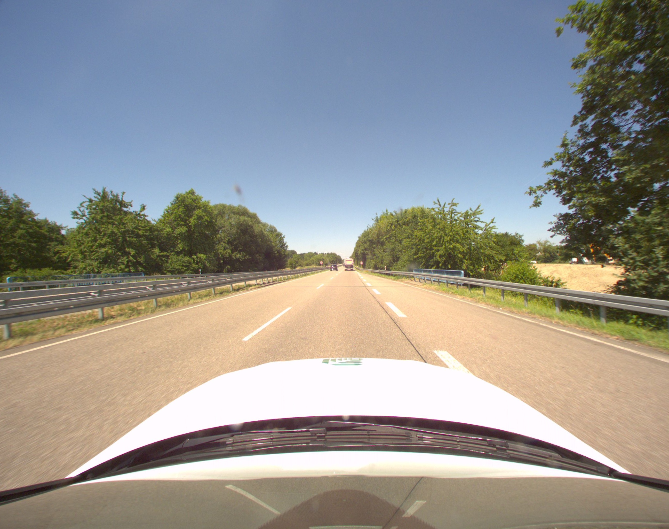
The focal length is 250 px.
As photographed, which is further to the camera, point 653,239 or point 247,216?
point 247,216

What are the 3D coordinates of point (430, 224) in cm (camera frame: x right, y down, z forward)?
(1051, -442, 2896)

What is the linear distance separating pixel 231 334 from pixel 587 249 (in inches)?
510

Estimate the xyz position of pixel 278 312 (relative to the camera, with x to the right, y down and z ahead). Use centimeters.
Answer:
(-198, 160, 821)

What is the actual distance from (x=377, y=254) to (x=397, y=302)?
2901cm

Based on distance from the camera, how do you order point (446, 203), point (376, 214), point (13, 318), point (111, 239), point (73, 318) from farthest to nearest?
point (376, 214), point (111, 239), point (446, 203), point (73, 318), point (13, 318)

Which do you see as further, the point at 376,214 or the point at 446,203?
the point at 376,214

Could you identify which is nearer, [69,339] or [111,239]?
[69,339]

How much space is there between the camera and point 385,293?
45.5ft

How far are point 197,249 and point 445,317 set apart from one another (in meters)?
39.9

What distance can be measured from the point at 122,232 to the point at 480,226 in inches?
1539

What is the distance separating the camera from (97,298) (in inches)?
275

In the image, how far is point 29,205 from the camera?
3593 centimetres

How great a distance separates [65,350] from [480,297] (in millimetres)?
12958

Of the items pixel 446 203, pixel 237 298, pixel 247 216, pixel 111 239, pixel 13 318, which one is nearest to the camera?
pixel 13 318

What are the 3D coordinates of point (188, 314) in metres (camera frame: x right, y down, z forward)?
(-4.90, 1.64, 8.13)

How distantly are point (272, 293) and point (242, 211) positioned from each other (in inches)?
1835

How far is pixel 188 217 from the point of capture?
37061 mm

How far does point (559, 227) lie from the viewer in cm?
1067

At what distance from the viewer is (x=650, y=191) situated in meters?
7.61

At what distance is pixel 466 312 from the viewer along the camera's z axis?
820 cm

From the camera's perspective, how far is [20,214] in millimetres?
35714

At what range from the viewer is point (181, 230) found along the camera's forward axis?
35446mm
